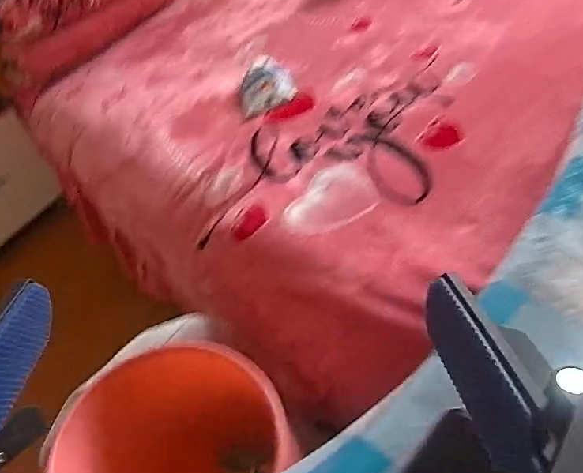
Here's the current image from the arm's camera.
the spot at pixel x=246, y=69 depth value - 35 in.
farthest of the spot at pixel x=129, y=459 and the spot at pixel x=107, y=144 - The spot at pixel x=107, y=144.
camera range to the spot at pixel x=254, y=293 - 20 in.
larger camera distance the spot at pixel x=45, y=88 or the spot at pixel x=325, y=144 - The spot at pixel x=45, y=88.
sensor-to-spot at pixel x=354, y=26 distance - 33 in.
